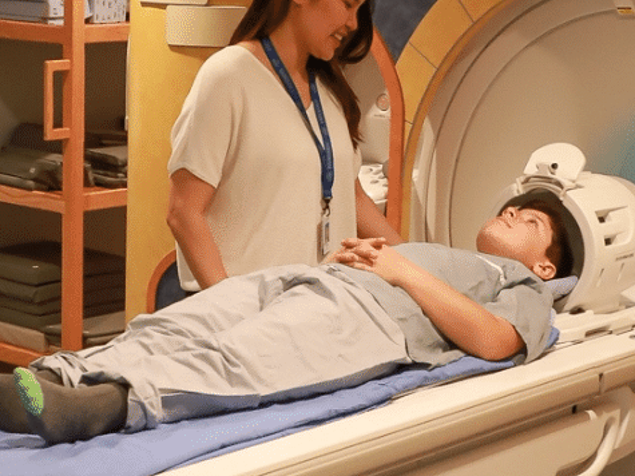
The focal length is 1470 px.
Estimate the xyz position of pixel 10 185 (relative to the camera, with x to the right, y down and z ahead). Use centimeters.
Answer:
(-109, -19, 529)

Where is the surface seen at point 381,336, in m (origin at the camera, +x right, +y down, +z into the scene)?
(0.11, 0.17, 2.58)

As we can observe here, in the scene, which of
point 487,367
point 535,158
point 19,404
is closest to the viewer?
point 19,404

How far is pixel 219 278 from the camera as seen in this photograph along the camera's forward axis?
2.92 meters

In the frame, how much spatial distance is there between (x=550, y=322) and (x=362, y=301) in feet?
1.32

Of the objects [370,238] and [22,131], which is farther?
[22,131]

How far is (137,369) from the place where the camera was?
2.28 m

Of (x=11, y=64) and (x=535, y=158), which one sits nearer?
(x=535, y=158)

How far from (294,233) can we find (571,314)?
602mm

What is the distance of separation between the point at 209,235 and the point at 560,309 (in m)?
0.76

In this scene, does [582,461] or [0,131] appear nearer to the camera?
[582,461]

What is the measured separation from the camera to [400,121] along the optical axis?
3.49 meters

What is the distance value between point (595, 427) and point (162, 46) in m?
1.48

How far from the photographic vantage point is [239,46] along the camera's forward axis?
2.98 meters

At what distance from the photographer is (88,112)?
227 inches

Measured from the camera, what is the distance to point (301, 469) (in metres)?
2.13

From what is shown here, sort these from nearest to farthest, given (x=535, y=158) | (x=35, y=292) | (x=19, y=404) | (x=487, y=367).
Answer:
(x=19, y=404) → (x=487, y=367) → (x=535, y=158) → (x=35, y=292)

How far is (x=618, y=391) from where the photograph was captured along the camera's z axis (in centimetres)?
286

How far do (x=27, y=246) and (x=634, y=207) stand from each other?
315 cm

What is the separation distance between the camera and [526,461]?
8.48 feet

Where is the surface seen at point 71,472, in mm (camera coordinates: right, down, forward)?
(-334, 319, 2008)

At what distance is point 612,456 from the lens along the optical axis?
2.89m

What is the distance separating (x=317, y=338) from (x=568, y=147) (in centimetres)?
92
